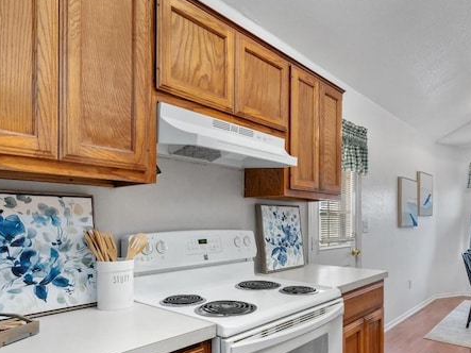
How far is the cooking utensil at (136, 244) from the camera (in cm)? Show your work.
Edge pixels: (134, 234), (134, 259)
True size ≈ 10.1 cm
Apparent size = 259 − 234 = 25 px
Focal length ≈ 350 px
Depth = focal length × true size ÷ apparent size = 350 × 10.1 ÷ 25 = 141.4 cm
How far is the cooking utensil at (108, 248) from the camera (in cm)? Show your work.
Edge pixels: (106, 232), (114, 261)
True size ≈ 11.5 cm
Apparent size = √((114 − 106)² + (261 − 232)²) = 30 px
Depth = focal length × true size ÷ apparent size = 350 × 11.5 ÷ 30 = 134.2 cm
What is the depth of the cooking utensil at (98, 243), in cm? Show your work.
Edge pixels: (90, 229), (102, 261)
True size ≈ 13.2 cm
Apparent size = √((102 − 90)² + (261 − 229)²) = 34 px
Depth = focal length × true size ÷ apparent size = 350 × 13.2 ÷ 34 = 135.9 cm
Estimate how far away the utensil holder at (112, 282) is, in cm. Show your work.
Edge pixels: (115, 260), (115, 310)
True size ≈ 18.6 cm
Apparent size = 310 − 260 = 50 px
Depth = focal length × true size ÷ apparent size = 350 × 18.6 ÷ 50 = 130.2 cm
